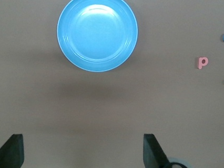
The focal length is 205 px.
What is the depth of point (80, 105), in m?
0.56
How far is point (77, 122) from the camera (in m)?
0.58
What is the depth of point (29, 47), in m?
0.53
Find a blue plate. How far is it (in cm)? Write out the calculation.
Pixel: (97, 30)
Edge pixels: (57, 31), (137, 31)
Apparent size = 137 - 57 = 80 px
True size ≈ 19.8 cm
Depth = focal length × true size / apparent size = 205 × 19.8 / 80 = 50.7 cm
